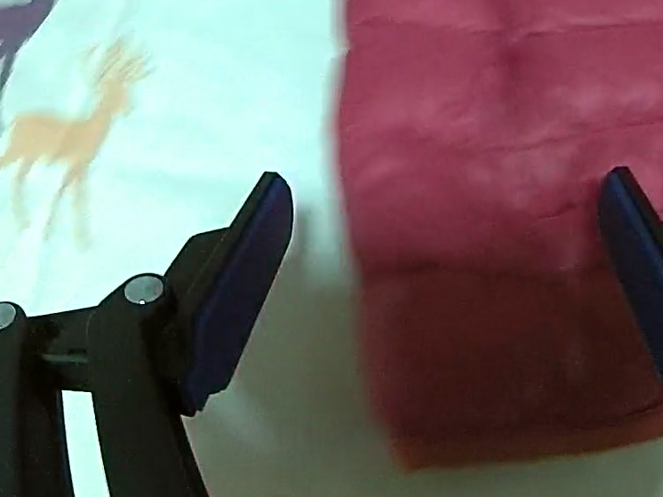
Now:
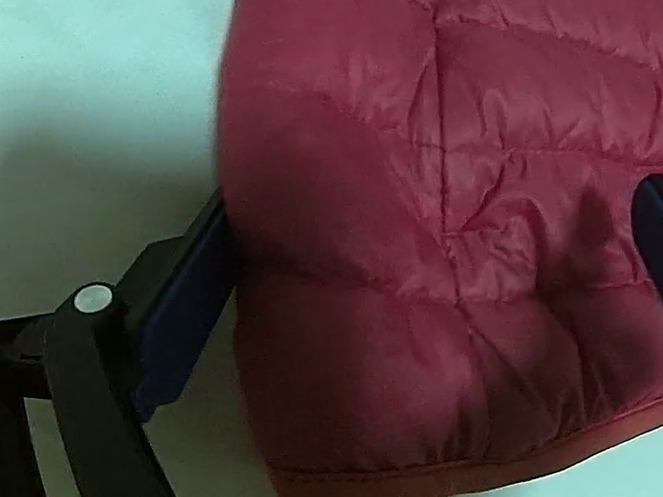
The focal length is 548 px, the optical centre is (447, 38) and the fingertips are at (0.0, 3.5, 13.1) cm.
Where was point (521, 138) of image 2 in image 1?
[595, 123]
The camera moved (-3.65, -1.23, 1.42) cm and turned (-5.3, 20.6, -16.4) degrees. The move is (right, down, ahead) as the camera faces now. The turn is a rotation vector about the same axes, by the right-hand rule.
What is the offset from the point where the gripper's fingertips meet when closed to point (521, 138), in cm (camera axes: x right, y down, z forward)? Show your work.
Same point in image 1: (595, 123)
Lens distortion: small
With the camera's turn undone = (595, 123) rotated by (5.3, -20.6, 16.4) degrees = (375, 80)
Shift in x = 375 − 521 = -146 px
Pixels from centre = 375 − 447 = -72 px
Depth = (focal length × move right − pixels from centre × move ahead) / shift = (548 × (-3.65) − (-72) × 1.42) / (-146) = (-2000.2 − (-102.24)) / (-146) = -1897.96 / (-146) = 13.0 cm
Right of the camera = (x − centre x) × depth / focal length = (521 − 447) × 13.0 / 548 = 1.8 cm
Down from the camera = (y − centre y) × depth / focal length = (138 − 38) × 13.0 / 548 = 2.4 cm
Offset = (right, down, depth) − fingertips = (1.8, 2.4, 13.0) − (0.0, 3.5, 13.1) = (1.8, -1.1, -0.1) cm
Between the fingers? maybe
